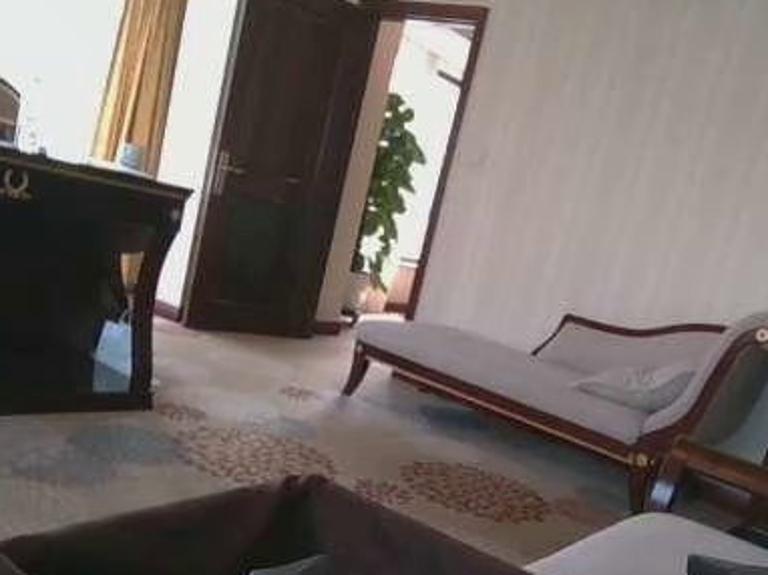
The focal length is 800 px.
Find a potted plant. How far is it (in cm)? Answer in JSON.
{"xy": [389, 179], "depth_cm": 506.1}
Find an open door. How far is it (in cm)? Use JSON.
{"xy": [272, 149], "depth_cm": 427.7}
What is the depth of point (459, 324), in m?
4.255
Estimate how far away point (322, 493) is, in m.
0.682
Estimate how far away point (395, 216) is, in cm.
510.4
